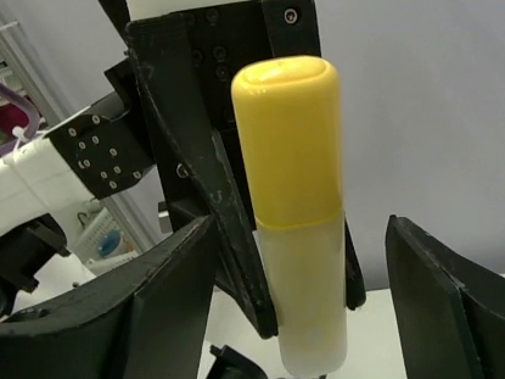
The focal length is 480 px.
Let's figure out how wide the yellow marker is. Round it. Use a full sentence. The physical width of the yellow marker comes out to 1 in.
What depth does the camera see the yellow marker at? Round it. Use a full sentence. From the lens, the yellow marker is about 4 in away.
